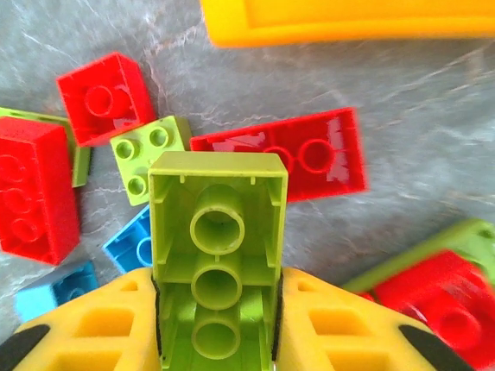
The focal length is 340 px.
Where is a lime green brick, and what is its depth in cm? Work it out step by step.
Location: (217, 203)
Edges: (154, 261), (281, 261)
Size in the image = 281 - 154 = 127 px
Actual size ≈ 3.1 cm
Depth = focal length × actual size / size in the image = 340 × 3.1 / 127 = 8.3 cm
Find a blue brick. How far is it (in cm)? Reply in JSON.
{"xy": [72, 280], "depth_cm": 16.2}
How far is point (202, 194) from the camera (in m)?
0.090
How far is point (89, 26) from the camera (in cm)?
16.7
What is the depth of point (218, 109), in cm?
15.6
